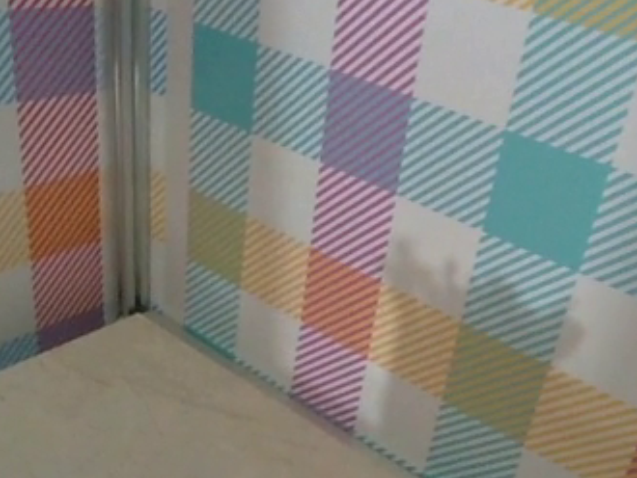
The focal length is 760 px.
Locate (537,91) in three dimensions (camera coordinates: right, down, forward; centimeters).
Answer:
(16.0, -10.8, 54.7)

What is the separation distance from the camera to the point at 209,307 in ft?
2.889

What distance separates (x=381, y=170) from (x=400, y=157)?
26 mm

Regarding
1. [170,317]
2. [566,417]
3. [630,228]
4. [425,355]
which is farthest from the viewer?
[170,317]

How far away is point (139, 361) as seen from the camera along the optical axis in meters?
0.828

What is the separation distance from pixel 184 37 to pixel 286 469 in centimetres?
43.2

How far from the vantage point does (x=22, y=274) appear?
84.5cm

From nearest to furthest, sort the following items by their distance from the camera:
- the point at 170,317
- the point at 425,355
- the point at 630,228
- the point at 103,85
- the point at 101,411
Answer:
the point at 630,228 → the point at 425,355 → the point at 101,411 → the point at 103,85 → the point at 170,317

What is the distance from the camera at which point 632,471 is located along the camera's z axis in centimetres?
57.6

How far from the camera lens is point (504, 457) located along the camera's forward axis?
2.159 feet

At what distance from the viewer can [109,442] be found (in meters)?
0.714

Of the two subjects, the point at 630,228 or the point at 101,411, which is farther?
the point at 101,411

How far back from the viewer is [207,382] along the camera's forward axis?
80.7 centimetres

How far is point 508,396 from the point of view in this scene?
63.8 centimetres

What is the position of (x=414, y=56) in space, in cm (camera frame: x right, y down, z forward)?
(7.7, -14.5, 60.9)

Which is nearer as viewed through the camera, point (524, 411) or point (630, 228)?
point (630, 228)

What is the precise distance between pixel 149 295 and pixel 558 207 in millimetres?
555

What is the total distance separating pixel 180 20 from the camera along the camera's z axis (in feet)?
2.544

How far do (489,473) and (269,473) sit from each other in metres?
0.203

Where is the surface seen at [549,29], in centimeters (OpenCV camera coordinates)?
(16.3, -14.8, 52.9)

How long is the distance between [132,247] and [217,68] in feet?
0.858

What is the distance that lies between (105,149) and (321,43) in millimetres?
312

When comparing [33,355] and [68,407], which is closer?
[68,407]
